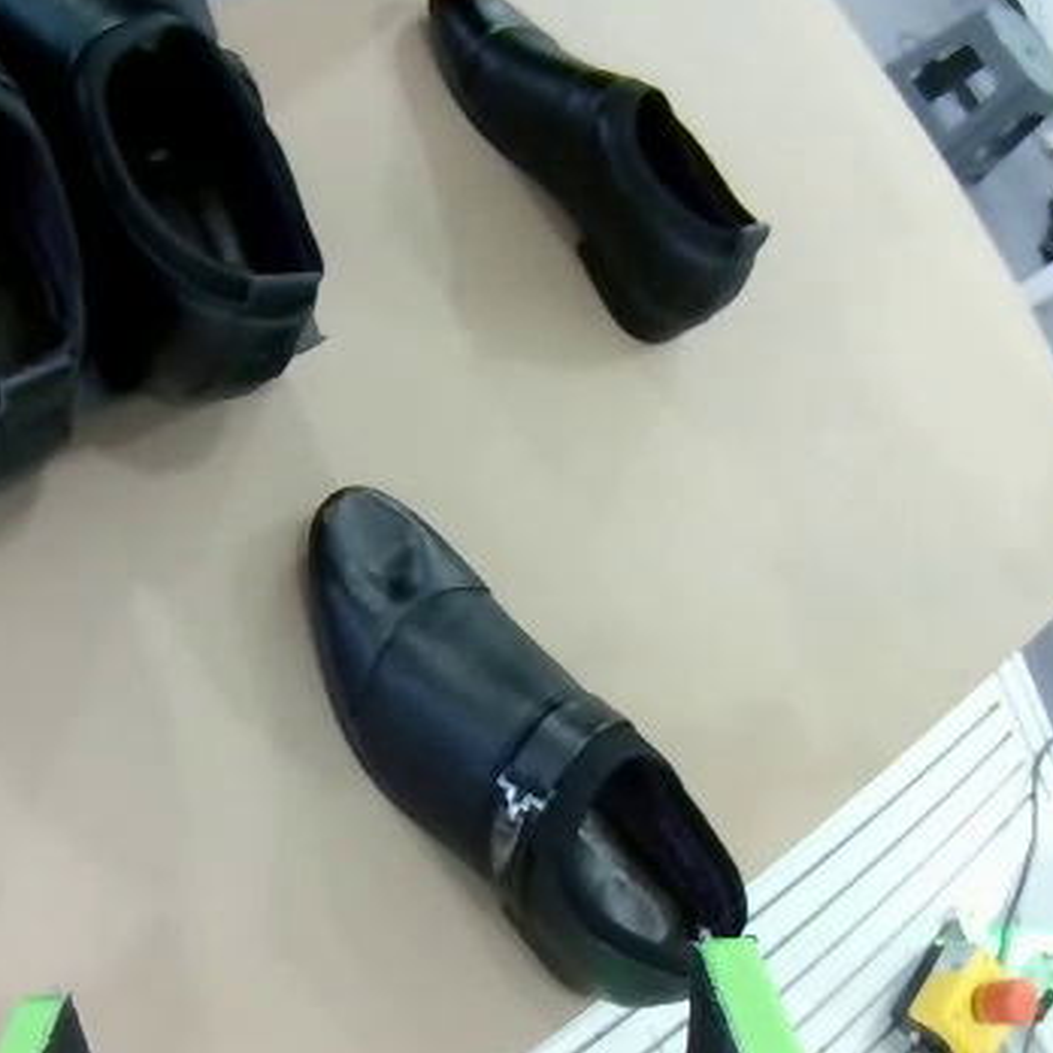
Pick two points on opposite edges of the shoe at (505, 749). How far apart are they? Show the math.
Physical span ≈ 9.4 cm
Edge pixels: (422, 828), (576, 683)
Span in the image = √((576 - 422)² + (828 - 683)²) = 212 px
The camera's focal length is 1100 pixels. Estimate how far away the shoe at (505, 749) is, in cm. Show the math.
Distance from the camera = focal length × physical span / span in the image = 1100 × 9.4 / 212 = 48.8 cm
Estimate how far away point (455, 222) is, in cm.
58.2
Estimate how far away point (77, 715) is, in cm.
45.4
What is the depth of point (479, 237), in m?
0.586
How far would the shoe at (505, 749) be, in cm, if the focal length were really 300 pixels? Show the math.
Distance from the camera = focal length × physical span / span in the image = 300 × 9.4 / 212 = 13.3 cm
